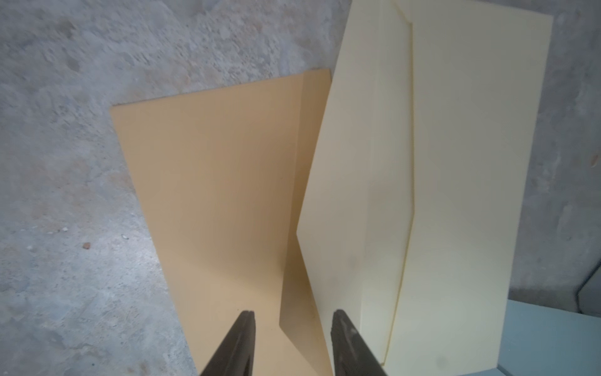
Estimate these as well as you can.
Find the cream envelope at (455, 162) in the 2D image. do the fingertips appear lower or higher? Lower.
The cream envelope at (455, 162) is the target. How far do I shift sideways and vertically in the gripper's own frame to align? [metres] 0.101 m to the right, 0.049 m up.
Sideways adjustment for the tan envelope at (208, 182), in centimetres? 4.6 cm to the left.
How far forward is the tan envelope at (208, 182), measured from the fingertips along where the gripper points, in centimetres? 4.4 cm.
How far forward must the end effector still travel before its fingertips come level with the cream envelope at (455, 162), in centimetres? 6.5 cm.
